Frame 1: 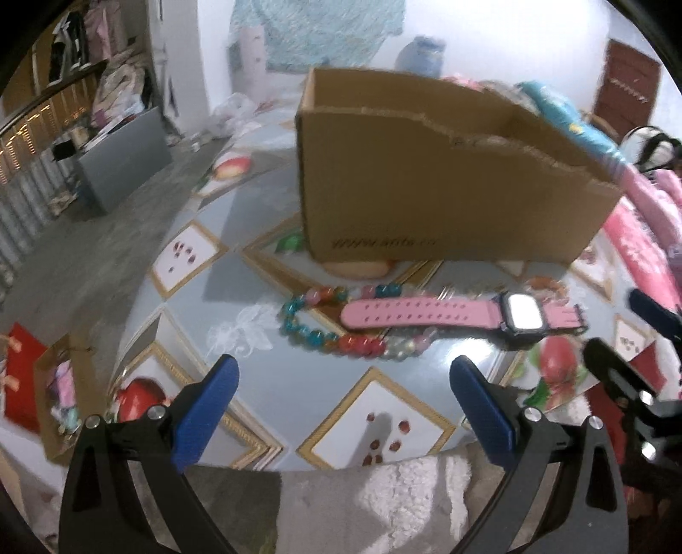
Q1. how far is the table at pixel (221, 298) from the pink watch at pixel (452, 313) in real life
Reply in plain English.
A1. Best guess: 6.1 inches.

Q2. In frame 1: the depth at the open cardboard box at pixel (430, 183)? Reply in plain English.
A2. Roughly 5.5 inches.

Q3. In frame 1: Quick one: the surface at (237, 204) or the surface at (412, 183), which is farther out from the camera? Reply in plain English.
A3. The surface at (237, 204) is deeper.

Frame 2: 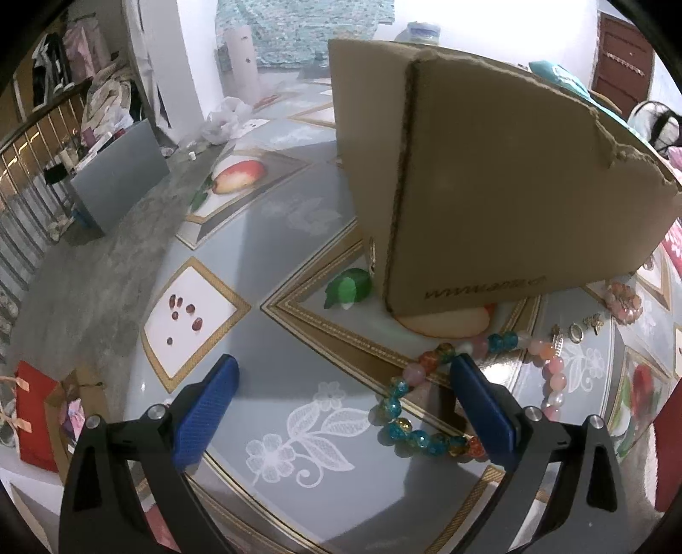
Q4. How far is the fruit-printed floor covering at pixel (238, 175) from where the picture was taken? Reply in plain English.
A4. I'd say 8.2 inches.

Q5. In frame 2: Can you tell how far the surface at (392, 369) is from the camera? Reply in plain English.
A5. Close to 4.4 inches.

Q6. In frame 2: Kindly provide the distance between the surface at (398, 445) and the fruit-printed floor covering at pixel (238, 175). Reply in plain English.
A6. Just about 9.2 inches.

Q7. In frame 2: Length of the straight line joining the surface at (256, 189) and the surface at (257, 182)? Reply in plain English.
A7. Around 0.4 inches.

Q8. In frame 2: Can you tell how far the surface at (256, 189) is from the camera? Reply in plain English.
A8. Close to 7.5 inches.

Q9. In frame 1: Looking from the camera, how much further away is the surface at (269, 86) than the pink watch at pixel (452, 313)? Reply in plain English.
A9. 56.1 inches farther.

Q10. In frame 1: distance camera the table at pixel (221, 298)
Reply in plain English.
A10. About 6.7 inches from the camera.

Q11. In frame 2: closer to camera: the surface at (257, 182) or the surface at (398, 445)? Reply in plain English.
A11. Looks like the surface at (398, 445).

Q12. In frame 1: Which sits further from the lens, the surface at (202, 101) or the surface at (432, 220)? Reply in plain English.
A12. That's the surface at (202, 101).

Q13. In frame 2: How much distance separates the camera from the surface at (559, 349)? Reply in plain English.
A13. About 4.2 inches.

